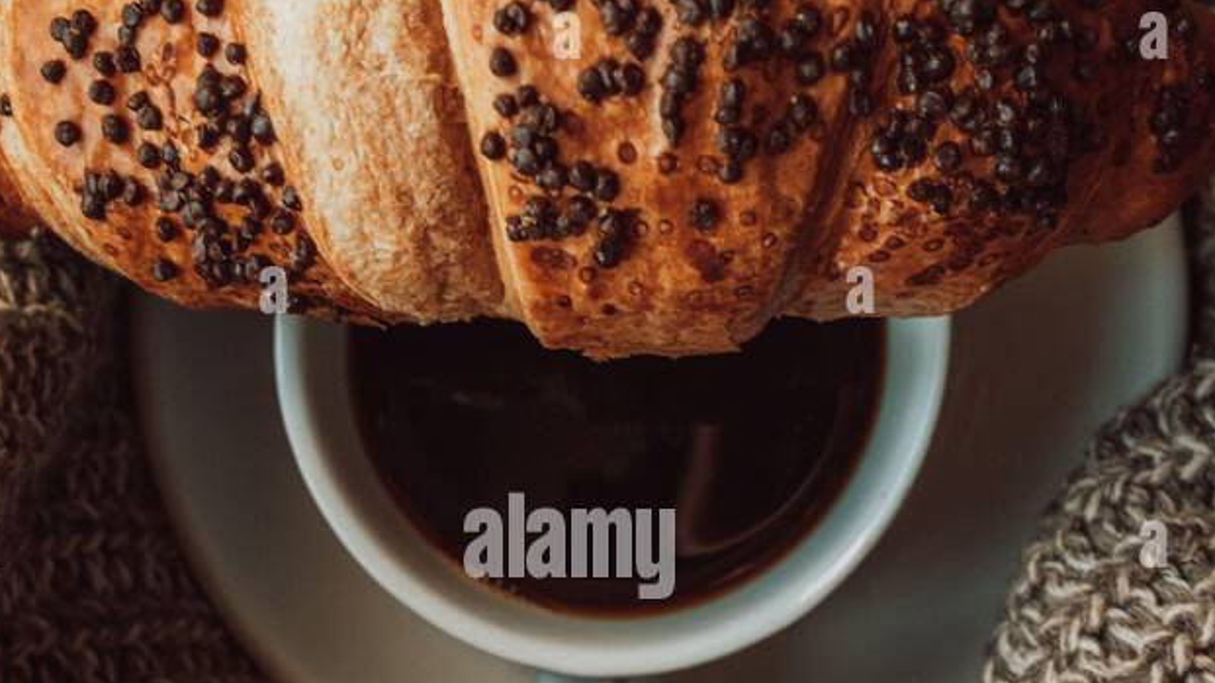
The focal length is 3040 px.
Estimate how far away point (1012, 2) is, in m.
0.364
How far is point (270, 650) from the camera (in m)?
0.440
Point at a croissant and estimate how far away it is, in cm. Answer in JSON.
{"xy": [585, 59], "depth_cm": 35.6}
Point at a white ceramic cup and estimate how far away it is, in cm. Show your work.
Position in the image: (595, 638)
Opposite edges: (362, 562), (863, 556)
Size in pixels = sqrt((863 - 362)^2 + (562 - 556)^2) = 501 px
Real size ≈ 6.8 cm
Distance = focal length * real size / size in pixels = 3040 * 6.8 / 501 = 41.3 cm
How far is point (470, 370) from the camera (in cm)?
41.6
